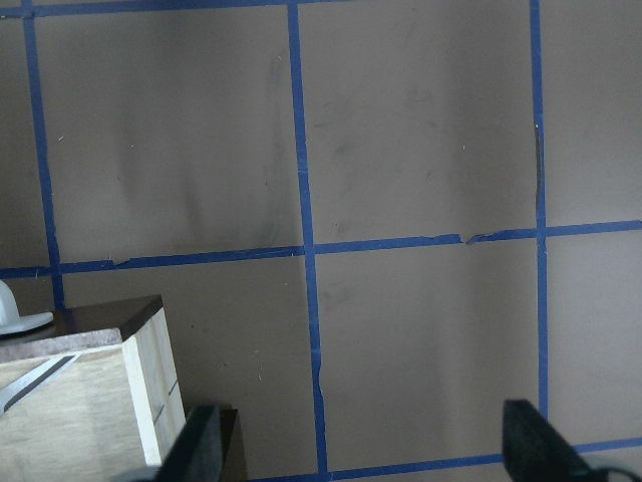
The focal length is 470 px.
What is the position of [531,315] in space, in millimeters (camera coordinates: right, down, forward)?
(216, 76, 482)

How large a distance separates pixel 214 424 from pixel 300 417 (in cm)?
36.0

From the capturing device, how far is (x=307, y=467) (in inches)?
18.95

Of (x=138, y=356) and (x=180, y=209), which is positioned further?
(x=180, y=209)

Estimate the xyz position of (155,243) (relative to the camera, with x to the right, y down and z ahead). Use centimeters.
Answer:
(-16.0, 0.1, 44.8)

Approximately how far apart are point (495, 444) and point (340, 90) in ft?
1.308

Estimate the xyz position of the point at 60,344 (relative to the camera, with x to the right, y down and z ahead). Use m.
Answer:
(-0.158, 0.062, 0.281)

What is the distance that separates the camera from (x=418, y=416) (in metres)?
0.485

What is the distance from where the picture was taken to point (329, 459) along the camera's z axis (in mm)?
482

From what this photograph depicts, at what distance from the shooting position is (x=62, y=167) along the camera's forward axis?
435 mm

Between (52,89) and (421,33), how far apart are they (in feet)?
1.147

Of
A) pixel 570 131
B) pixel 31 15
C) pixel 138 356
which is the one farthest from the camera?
pixel 570 131

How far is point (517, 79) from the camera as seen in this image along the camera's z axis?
45.7 cm

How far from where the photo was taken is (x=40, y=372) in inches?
13.19

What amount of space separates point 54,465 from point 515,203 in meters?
0.458

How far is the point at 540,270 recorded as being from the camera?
478mm

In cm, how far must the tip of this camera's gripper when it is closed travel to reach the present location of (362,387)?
33.0

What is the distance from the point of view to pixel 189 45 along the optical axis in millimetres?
433

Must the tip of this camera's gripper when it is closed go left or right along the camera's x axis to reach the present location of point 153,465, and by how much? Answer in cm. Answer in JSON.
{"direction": "left", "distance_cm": 13.4}

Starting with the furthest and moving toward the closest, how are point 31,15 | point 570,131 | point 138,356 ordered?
1. point 570,131
2. point 31,15
3. point 138,356

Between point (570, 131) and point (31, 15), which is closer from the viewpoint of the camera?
point (31, 15)

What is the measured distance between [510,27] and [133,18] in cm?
35.7

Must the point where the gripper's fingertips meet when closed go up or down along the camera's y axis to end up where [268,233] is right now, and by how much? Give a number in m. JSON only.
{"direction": "up", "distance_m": 0.067}

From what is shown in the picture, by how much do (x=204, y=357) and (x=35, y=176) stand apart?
0.234 meters

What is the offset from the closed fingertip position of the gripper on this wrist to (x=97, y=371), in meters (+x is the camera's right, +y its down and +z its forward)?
(-0.176, 0.036, 0.179)

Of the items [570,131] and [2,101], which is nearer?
[2,101]

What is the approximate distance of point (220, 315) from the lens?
0.459 meters
